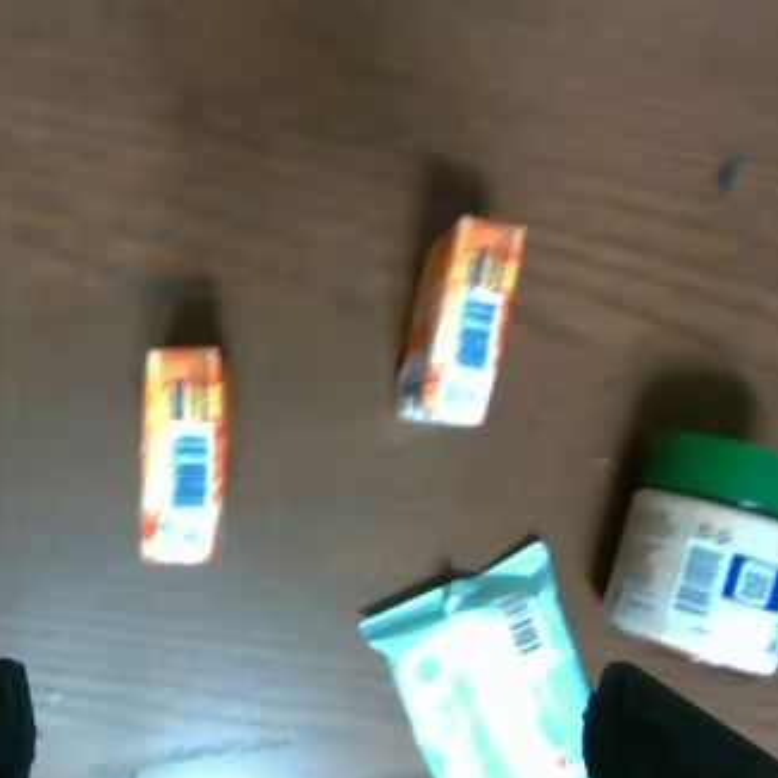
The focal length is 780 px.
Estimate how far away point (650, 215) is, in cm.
34.6
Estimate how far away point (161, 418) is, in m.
0.27
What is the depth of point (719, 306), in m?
0.35
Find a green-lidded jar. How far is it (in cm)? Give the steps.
Pixel: (709, 576)
Opposite edges: (687, 652), (746, 445)
Size in the image = √((746 - 687)² + (652 - 445)²) = 215 px
True size ≈ 8.0 cm
Distance from the camera = focal length · true size / size in the image = 780 · 8.0 / 215 = 29.0 cm
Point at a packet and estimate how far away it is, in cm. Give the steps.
Pixel: (476, 643)
Opposite edges: (425, 753), (584, 683)
Size in the image = √((584 - 425)² + (753 - 683)²) = 174 px
True size ≈ 7.3 cm
Distance from the camera = focal length · true size / size in the image = 780 · 7.3 / 174 = 32.7 cm
